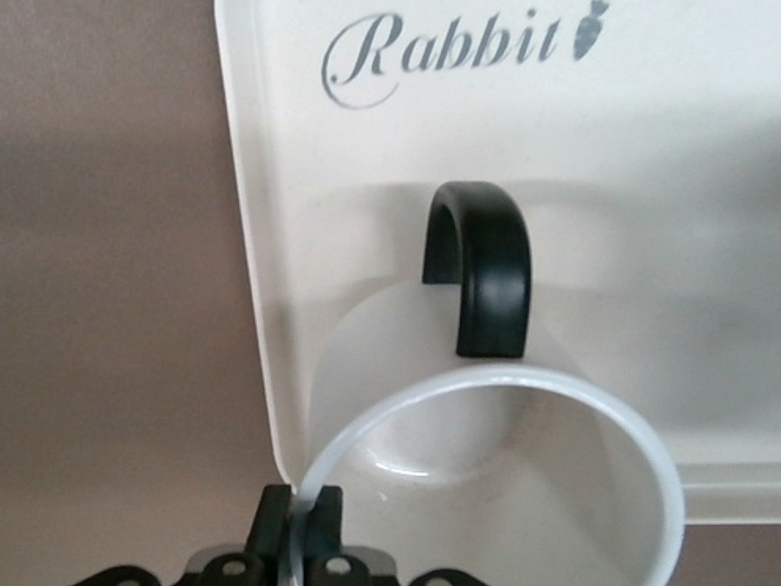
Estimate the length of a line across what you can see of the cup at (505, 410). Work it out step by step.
Real size ~ 11.2 cm
Opposite edges: (336, 329), (683, 495)
Size in the image = sqrt((683 - 336)**2 + (495 - 329)**2) = 385 px
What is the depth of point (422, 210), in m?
0.208
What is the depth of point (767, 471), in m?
0.230
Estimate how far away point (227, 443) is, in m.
0.250
